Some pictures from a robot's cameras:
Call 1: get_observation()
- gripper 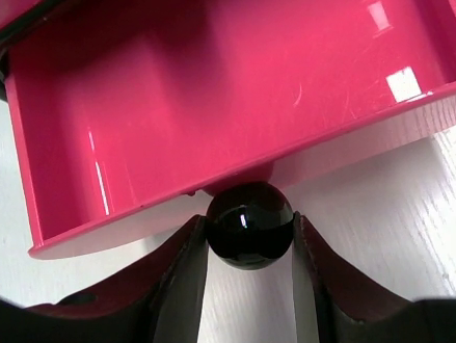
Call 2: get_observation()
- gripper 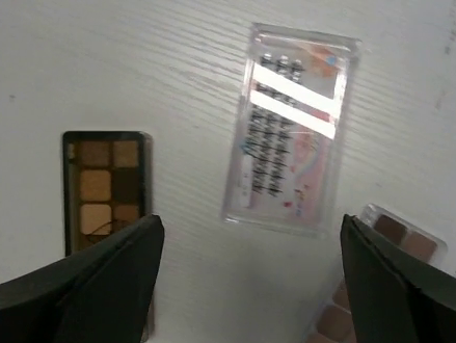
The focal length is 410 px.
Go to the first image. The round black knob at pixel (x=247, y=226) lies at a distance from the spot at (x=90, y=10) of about 14 centimeters.
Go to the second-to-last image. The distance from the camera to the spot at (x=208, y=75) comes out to 17 centimeters.
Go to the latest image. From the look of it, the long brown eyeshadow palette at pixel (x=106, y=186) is 26 centimeters from the camera.
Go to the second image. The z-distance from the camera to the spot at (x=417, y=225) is 24 centimeters.
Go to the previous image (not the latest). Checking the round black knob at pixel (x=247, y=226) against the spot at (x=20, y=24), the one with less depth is the round black knob at pixel (x=247, y=226).
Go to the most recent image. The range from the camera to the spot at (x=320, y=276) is 25 centimeters.
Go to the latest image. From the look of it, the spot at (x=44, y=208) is 27 centimeters from the camera.
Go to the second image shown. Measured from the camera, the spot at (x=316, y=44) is 24 centimeters away.
